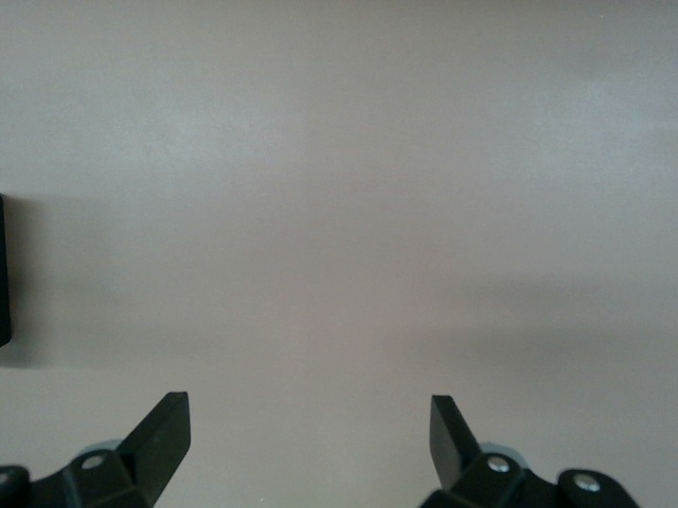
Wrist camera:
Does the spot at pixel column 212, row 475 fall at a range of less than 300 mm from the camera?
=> nope
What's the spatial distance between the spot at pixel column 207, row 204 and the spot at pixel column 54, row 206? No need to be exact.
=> 215 mm
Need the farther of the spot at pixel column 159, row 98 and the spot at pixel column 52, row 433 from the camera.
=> The farther one is the spot at pixel column 52, row 433.
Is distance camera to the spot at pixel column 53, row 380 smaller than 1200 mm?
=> yep
